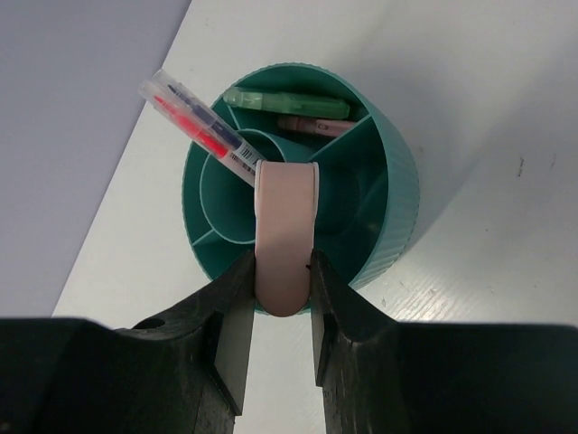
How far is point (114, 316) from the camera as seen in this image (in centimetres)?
44.4

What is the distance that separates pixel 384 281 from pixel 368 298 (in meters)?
0.019

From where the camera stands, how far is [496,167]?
23.1cm

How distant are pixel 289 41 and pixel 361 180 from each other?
155 millimetres

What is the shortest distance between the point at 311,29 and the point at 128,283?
0.350 m

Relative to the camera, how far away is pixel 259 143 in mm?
197

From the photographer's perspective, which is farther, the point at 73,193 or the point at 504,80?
the point at 73,193

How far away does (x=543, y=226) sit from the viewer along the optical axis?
0.217m

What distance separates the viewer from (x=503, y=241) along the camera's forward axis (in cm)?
22.8

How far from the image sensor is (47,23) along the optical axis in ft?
1.031

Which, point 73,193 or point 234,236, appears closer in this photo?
point 234,236

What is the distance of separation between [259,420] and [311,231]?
26.4 centimetres

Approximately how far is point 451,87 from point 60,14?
1.121 feet

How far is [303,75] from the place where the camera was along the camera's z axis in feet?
0.699

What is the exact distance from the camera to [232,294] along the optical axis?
0.096 meters

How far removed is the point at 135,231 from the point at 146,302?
8.6cm

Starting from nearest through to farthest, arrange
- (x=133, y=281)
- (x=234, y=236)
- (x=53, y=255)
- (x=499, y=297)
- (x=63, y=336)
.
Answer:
(x=63, y=336)
(x=234, y=236)
(x=499, y=297)
(x=133, y=281)
(x=53, y=255)

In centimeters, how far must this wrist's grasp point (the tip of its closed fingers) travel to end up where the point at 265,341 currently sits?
20.0

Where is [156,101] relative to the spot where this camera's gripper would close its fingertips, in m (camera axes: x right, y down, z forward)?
(-0.058, -0.070, 0.011)

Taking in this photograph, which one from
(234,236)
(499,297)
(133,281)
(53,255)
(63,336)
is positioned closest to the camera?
(63,336)

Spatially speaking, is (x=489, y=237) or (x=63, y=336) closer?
(x=63, y=336)

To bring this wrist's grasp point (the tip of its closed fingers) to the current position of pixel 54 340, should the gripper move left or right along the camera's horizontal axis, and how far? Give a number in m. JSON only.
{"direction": "left", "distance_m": 0.018}

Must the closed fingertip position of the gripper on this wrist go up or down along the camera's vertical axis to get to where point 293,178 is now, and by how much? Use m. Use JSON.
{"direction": "up", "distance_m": 0.033}

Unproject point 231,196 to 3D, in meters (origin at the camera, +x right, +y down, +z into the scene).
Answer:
(-0.040, -0.011, 0.215)

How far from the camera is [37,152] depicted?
0.376 metres

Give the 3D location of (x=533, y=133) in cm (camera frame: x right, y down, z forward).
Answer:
(14.9, -5.1, 22.1)

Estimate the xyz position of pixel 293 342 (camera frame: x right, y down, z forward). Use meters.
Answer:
(-0.003, 0.111, 0.307)
